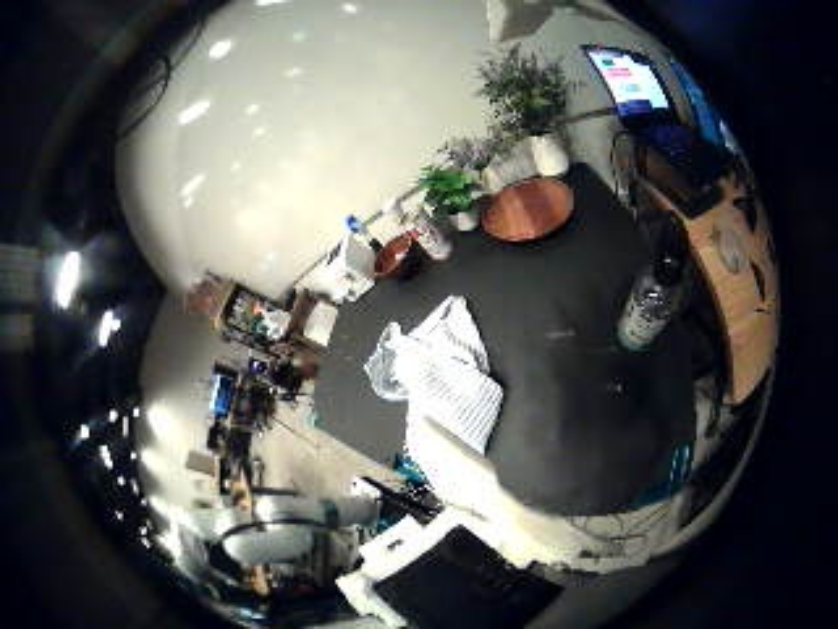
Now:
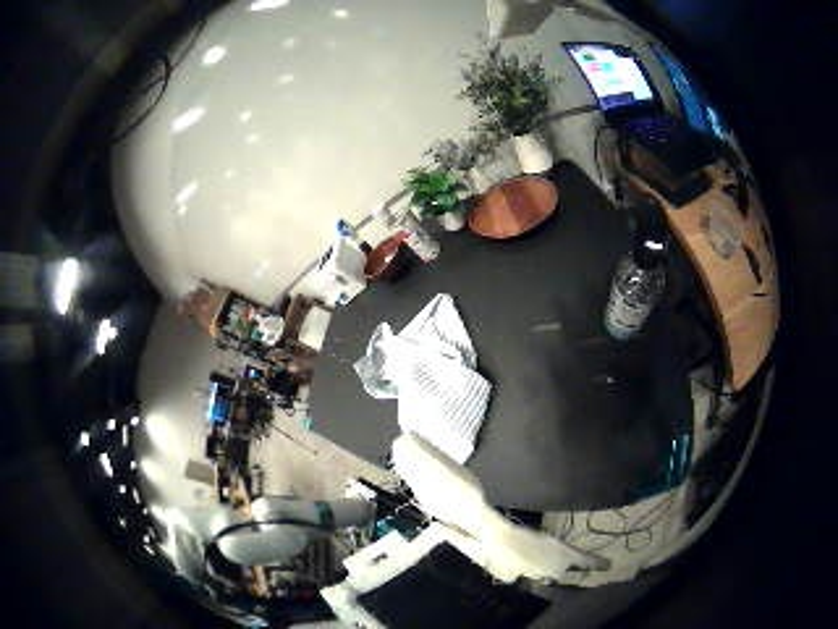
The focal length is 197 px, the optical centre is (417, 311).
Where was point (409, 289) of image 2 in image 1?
[420, 289]
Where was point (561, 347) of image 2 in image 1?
[575, 354]
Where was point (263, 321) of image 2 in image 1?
[268, 315]
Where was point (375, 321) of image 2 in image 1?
[384, 320]
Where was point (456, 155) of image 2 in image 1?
[472, 154]
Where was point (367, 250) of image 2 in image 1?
[377, 247]
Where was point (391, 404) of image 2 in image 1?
[401, 406]
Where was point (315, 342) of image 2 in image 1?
[321, 337]
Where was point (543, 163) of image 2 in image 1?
[559, 165]
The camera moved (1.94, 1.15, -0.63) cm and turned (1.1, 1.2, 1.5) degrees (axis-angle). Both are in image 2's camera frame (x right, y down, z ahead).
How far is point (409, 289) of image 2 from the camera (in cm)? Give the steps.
Match in image 1: (420, 289)
Lens distortion: small
Without the rotation = (420, 289) rotated by (-1.1, -1.2, -1.5) degrees = (415, 293)
Disparity in x = 415 - 409 = 6 px, too small to triangulate
Estimated depth ≈ 64.3 cm
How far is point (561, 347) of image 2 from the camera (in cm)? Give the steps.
Match in image 1: (575, 354)
Lens distortion: too large to triangulate
Estimated depth ≈ 29.3 cm
